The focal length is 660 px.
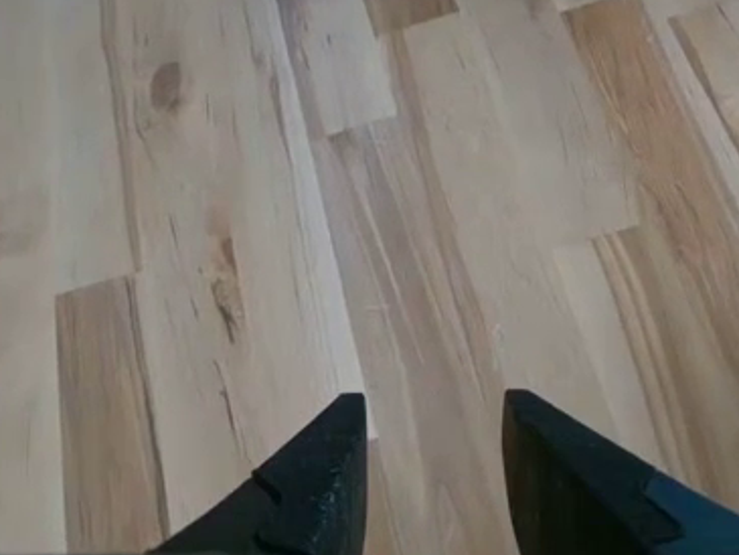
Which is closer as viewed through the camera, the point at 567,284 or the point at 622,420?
the point at 622,420

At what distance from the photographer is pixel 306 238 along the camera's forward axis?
0.968 feet

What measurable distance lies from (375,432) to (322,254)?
3.23 inches

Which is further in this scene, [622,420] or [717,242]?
[717,242]

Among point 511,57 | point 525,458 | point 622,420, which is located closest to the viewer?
point 525,458

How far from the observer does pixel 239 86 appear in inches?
13.22

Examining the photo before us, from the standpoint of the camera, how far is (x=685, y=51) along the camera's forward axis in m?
0.300

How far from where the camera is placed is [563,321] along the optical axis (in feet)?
0.853

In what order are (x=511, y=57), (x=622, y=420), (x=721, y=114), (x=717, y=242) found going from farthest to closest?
(x=511, y=57)
(x=721, y=114)
(x=717, y=242)
(x=622, y=420)

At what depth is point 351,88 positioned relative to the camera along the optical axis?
32.3 cm

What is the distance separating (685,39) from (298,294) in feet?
0.691

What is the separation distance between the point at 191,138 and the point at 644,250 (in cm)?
21.7

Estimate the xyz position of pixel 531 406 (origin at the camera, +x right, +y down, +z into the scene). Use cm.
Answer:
(2.4, 1.9, 9.8)

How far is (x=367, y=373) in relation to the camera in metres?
0.265

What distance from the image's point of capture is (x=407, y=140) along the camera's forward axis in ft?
1.003

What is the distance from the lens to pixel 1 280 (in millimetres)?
314

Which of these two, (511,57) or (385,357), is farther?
(511,57)

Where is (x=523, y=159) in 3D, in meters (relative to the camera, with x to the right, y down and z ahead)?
(0.068, -0.052, 0.292)

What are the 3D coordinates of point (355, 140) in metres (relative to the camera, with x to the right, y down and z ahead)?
(-0.007, -0.064, 0.311)

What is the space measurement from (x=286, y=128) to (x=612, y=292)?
16.8 centimetres

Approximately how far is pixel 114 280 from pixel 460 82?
18.6 centimetres

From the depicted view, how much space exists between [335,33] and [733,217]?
0.206m

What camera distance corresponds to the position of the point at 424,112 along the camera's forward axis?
1.020 ft
